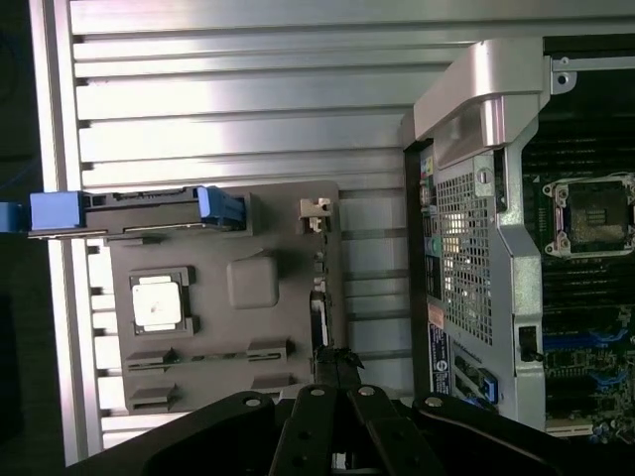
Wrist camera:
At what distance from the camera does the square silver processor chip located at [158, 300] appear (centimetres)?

About 35.4 centimetres.

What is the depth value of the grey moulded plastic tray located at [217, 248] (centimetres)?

About 36.9 centimetres.

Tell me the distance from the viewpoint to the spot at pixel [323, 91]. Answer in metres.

About 0.375 metres.

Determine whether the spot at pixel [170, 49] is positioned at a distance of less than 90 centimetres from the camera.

Yes.

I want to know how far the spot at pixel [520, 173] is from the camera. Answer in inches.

About 8.9 inches.

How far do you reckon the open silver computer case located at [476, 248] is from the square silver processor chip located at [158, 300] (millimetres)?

About 273 millimetres.

